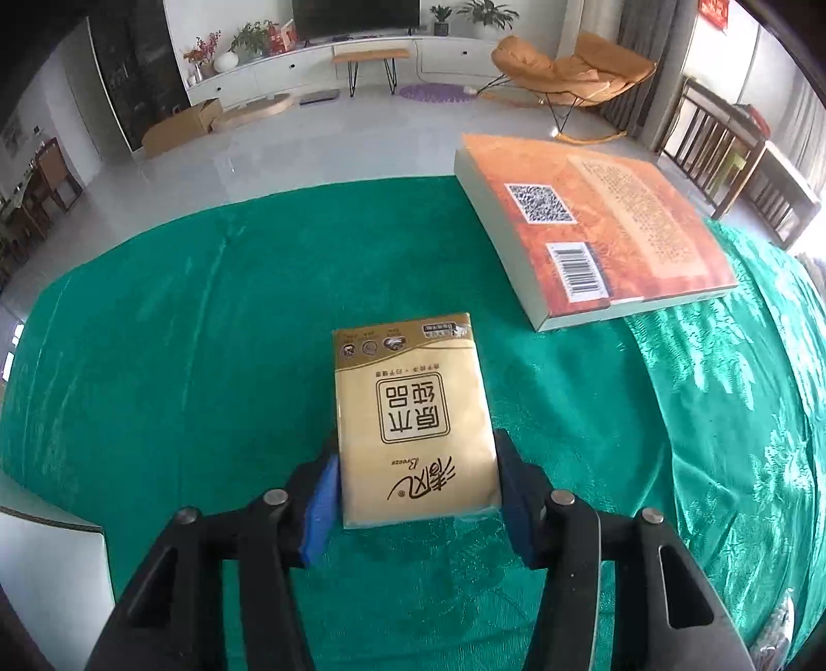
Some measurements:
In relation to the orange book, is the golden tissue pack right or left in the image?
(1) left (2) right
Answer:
(1)
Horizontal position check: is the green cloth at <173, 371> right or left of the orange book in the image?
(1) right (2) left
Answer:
(2)
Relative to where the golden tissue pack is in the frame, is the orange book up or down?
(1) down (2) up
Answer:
(2)
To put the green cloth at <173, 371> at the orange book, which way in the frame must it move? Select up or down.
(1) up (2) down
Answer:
(1)
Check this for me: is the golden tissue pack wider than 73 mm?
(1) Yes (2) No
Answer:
(2)
